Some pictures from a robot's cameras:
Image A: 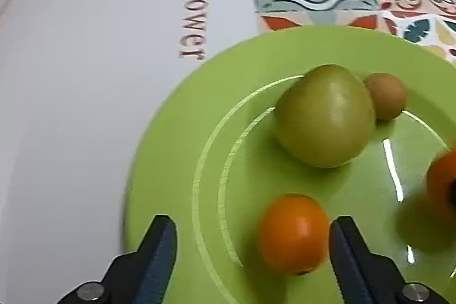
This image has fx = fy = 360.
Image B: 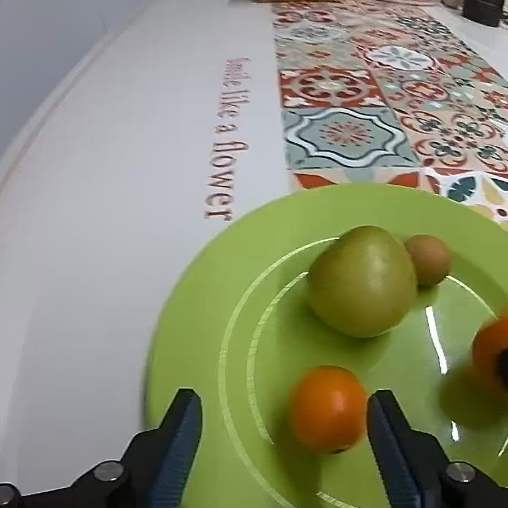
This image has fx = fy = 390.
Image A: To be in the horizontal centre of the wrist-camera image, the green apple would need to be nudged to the left.
